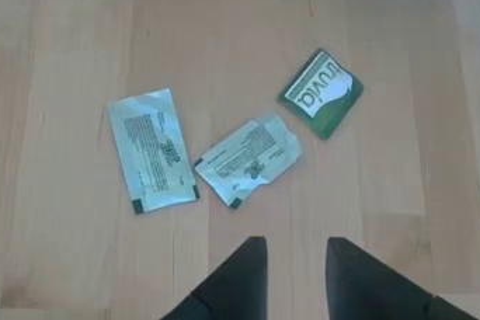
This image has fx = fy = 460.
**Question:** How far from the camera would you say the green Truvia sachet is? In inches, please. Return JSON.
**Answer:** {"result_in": 11.1}

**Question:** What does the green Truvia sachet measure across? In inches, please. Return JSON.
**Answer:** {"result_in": 1.6}

